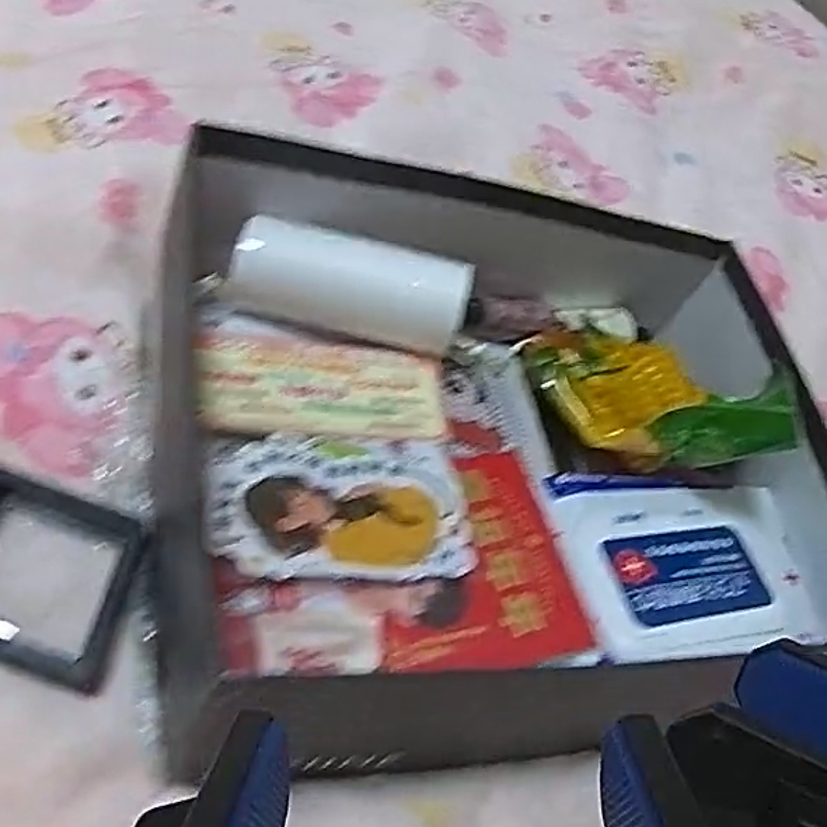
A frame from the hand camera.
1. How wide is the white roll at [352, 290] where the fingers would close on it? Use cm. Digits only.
4.4
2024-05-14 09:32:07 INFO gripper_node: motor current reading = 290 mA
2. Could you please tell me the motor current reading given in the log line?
290 mA
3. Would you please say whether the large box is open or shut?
It is open.
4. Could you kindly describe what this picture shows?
A robot gripper's view shows assorted packets and a white roll in a dark-edged box, resting on a pale pink cloth printed with cartoon characters.
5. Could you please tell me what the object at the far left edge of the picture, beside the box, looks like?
It looks like a dark square frame with a clear or pale centre.
